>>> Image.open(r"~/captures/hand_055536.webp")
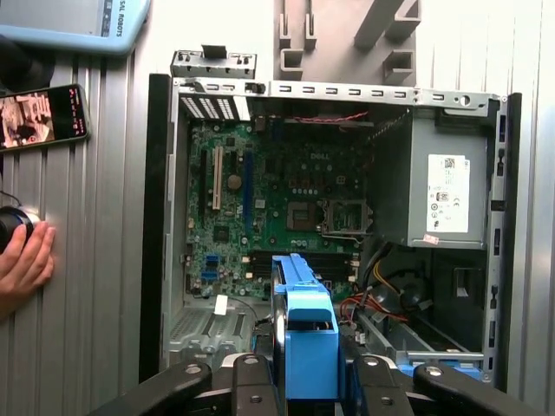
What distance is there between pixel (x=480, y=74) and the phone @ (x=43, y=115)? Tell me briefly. Just about 63.5 cm.
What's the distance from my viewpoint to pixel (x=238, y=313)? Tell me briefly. 46.5 cm.
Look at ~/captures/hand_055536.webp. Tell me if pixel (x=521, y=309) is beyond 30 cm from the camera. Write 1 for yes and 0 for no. 1
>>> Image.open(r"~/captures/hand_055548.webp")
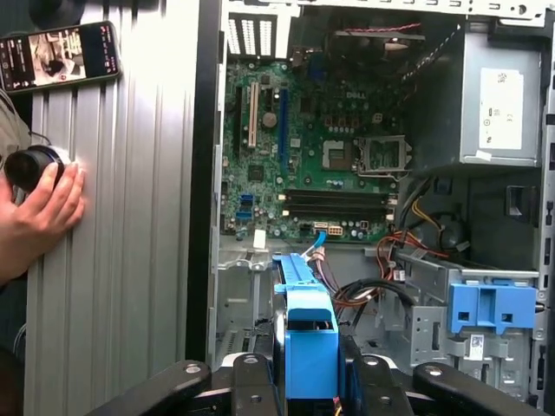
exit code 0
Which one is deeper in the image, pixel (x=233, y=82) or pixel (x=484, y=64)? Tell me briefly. Pixel (x=233, y=82), by depth.
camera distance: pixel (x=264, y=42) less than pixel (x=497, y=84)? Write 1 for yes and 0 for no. 0
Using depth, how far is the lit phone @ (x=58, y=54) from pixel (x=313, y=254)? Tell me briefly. Straight line: 44.9 cm.
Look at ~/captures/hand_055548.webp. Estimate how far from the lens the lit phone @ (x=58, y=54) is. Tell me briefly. The depth is 47.0 cm.
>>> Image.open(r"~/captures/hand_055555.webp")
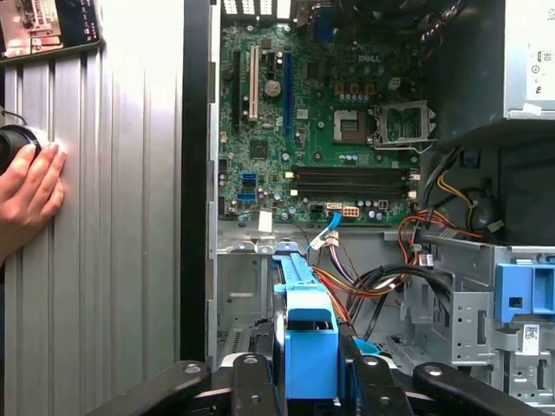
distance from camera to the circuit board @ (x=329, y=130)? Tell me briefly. It's about 41.6 cm away.
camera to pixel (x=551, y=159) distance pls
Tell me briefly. It's 34.2 cm away.
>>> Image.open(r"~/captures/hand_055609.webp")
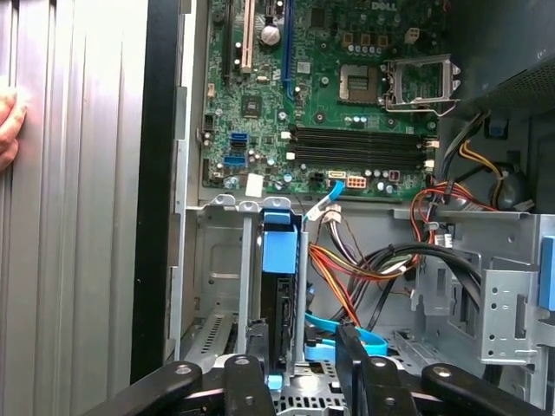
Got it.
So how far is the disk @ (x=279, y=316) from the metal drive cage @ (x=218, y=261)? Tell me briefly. About 16.4 cm.
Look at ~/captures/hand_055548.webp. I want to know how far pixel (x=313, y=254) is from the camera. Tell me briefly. Maybe 47.1 cm.
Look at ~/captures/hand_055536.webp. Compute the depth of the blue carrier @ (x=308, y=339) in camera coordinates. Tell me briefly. Estimated at 13.4 cm.
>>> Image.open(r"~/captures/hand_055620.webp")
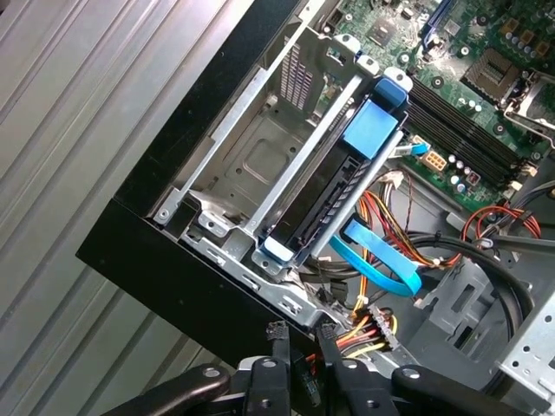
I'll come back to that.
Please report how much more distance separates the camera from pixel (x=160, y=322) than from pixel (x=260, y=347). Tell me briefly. Looks like 17.3 cm.
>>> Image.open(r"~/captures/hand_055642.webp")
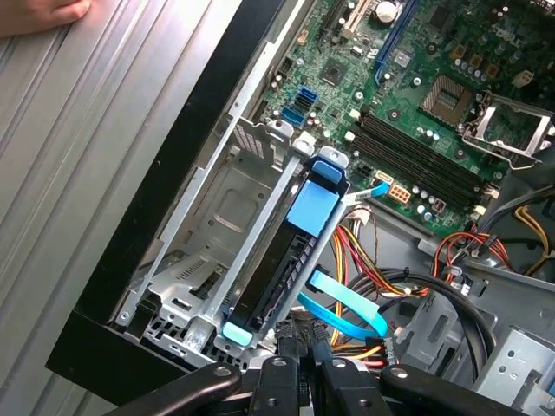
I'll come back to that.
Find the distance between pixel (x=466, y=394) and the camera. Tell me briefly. Looks like 9.7 cm.
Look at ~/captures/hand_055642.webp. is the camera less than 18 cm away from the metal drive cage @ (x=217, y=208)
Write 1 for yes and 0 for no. 0
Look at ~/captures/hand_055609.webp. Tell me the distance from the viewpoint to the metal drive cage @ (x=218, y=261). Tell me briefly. Roughly 37.1 cm.
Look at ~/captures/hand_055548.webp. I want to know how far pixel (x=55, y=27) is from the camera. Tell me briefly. Roughly 47.2 cm from the viewpoint.
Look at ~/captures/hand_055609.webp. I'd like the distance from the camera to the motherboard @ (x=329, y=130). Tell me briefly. Its depth is about 35.1 cm.
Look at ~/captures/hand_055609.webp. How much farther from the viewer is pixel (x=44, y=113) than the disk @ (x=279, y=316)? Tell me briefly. 14.7 cm.
